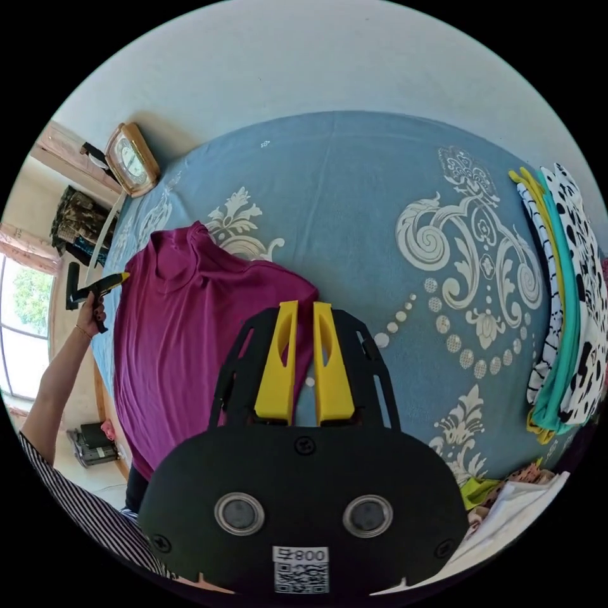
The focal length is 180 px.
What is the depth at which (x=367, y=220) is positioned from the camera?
201 mm

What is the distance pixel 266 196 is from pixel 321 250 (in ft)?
0.487

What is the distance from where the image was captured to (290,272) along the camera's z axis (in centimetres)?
21.3

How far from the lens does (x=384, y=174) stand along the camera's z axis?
0.202 m

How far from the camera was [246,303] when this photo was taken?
0.769ft

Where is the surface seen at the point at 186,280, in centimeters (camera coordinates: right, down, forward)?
(-20.9, -5.2, 28.1)

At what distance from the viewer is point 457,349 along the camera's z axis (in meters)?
0.146

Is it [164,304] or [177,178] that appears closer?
[164,304]

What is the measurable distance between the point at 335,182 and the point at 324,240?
104 millimetres

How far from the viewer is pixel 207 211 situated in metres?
0.309

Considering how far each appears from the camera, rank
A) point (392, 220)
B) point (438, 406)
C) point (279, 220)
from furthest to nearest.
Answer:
point (279, 220) → point (392, 220) → point (438, 406)

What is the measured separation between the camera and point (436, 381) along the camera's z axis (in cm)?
14.9

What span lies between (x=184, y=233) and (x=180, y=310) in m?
0.153

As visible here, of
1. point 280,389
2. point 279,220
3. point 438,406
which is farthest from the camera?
point 279,220

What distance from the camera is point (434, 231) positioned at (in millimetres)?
172

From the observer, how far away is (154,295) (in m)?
0.317

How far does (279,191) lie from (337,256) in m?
0.159

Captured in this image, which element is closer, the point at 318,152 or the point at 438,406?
the point at 438,406

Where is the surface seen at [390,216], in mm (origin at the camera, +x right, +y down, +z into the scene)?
(112, -117, 192)

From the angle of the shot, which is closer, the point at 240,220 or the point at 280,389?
the point at 280,389

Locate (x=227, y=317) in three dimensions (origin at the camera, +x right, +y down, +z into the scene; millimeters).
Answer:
(-107, 11, 241)

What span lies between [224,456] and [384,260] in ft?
0.705

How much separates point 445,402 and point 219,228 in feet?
1.377
